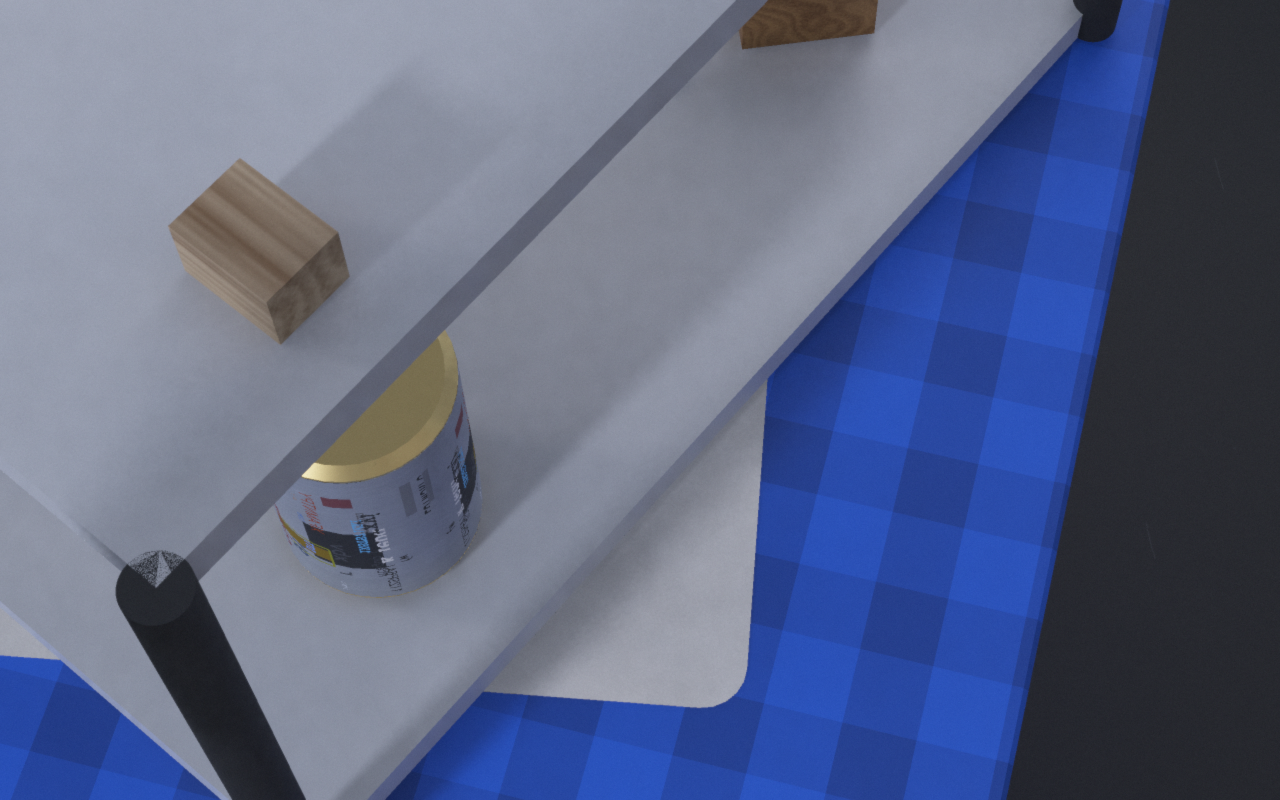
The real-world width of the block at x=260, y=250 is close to 4.2 cm.
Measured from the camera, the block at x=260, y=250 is 62.0 cm away.
